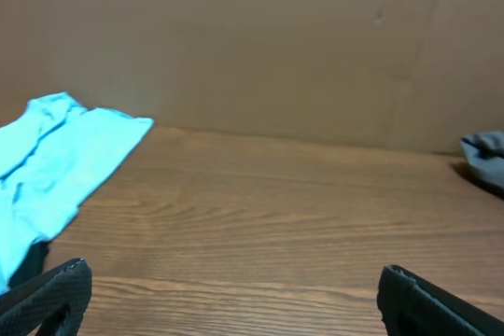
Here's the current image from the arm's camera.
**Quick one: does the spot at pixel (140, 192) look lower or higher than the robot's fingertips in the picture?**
higher

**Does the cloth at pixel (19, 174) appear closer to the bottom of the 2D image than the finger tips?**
no

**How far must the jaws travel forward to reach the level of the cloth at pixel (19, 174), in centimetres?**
26.8 centimeters

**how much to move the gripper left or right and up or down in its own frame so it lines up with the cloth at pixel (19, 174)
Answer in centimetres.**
left by 27.7 centimeters; down by 10.2 centimeters

